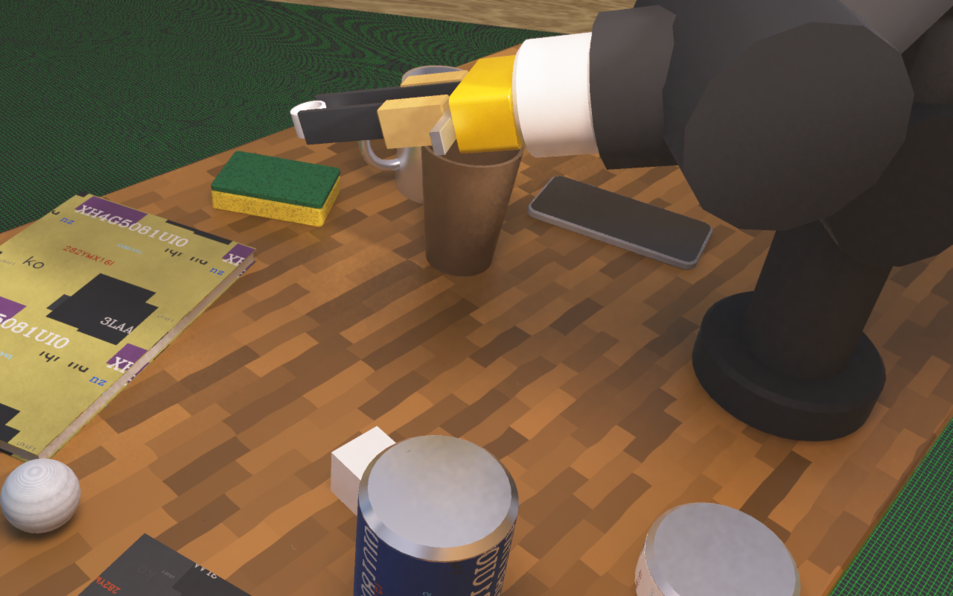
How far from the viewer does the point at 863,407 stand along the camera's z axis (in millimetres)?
628

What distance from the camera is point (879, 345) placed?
73.4 centimetres

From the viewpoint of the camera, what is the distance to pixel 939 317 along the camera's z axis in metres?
0.773

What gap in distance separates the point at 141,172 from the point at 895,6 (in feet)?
7.112

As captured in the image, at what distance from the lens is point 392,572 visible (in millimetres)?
415

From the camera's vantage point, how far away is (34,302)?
64.6 cm

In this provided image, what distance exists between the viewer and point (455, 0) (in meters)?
3.275

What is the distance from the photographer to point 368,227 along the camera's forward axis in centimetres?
78.5

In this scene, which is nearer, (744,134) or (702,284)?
(744,134)

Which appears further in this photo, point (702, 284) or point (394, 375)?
point (702, 284)

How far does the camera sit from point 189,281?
2.240 ft

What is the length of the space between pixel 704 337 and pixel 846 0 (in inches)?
11.87

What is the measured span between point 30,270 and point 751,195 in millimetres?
513

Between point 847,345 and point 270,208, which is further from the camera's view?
point 270,208

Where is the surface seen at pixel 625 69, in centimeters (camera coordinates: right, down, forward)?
(6.7, -10.3, 42.2)

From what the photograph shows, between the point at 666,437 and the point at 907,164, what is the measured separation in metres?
0.229

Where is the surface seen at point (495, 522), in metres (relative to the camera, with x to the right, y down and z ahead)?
(0.008, 0.100, 0.417)

